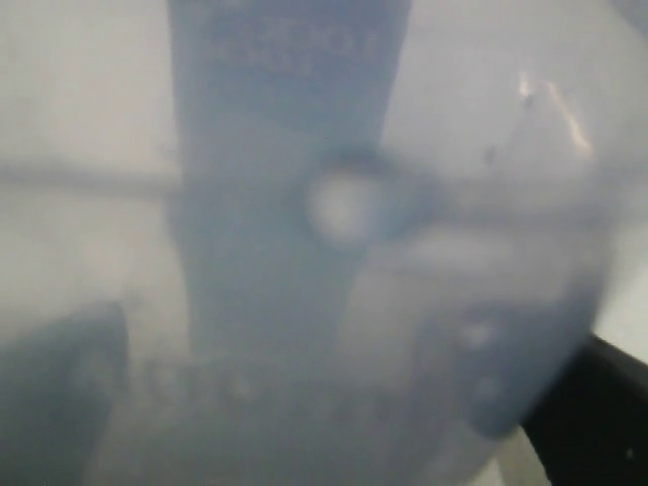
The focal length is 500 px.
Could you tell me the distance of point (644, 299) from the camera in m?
0.175
